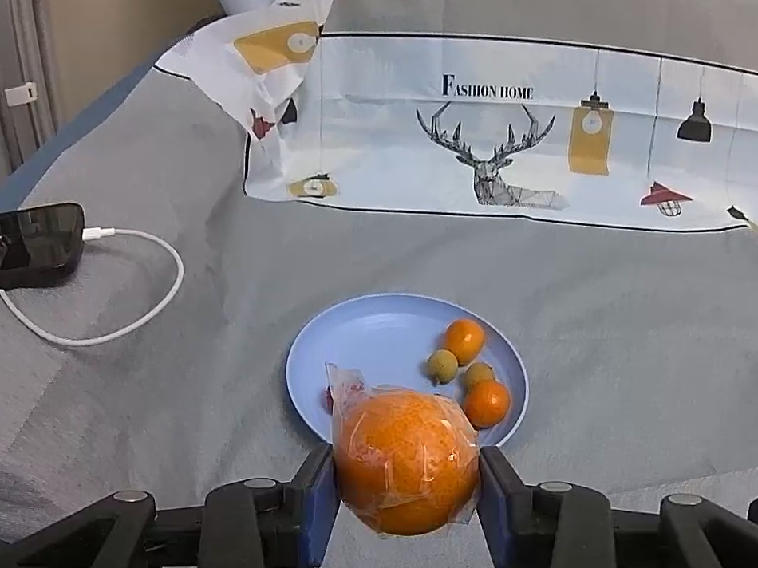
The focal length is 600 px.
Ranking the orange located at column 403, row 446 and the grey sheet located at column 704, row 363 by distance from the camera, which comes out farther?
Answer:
The grey sheet is the more distant one.
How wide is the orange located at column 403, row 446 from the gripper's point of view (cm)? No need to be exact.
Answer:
That'd be about 3cm.
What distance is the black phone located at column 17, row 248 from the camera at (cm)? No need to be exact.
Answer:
Around 32cm.
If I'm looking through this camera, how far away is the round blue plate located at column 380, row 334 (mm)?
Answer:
That's 532mm.
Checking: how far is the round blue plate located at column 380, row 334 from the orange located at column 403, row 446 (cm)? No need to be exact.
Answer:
About 41cm.
